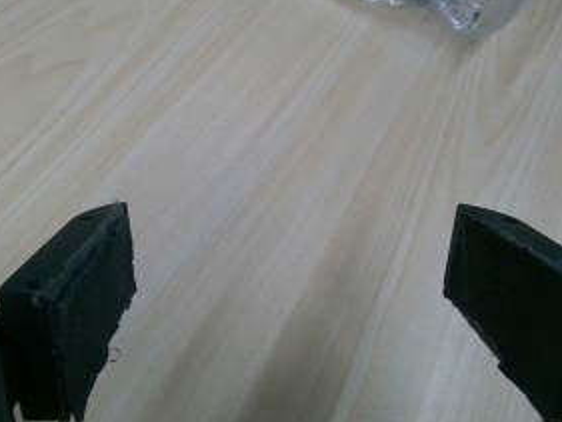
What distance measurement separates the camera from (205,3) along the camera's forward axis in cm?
21.4

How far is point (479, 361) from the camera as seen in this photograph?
0.14 m

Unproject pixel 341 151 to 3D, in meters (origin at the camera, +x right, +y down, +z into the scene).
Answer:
(0.024, -0.024, 0.178)

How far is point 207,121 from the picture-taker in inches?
6.98

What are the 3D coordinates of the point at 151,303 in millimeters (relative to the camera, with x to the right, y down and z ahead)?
(-42, 30, 139)

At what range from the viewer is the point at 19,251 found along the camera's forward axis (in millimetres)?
141

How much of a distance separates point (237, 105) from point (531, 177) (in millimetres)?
125

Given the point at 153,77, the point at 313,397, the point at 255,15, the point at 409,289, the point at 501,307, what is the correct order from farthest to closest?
the point at 255,15 > the point at 153,77 > the point at 409,289 > the point at 313,397 > the point at 501,307

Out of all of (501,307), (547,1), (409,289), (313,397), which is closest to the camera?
(501,307)

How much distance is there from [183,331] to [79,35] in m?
0.15

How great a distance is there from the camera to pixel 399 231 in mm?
163

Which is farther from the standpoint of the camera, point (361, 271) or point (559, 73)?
point (559, 73)

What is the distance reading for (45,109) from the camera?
17.1 centimetres

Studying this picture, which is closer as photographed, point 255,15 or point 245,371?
point 245,371

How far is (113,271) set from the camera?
0.08m

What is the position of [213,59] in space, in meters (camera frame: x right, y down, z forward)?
(-0.031, -0.069, 0.195)

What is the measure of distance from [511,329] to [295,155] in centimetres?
10.8

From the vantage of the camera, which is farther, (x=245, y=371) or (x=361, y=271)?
(x=361, y=271)

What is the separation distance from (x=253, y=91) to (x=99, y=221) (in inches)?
4.74

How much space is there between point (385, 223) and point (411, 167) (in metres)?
0.03

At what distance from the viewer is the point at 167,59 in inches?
7.55

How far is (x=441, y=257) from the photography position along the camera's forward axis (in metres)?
0.16

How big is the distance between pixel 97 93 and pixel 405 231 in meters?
0.14
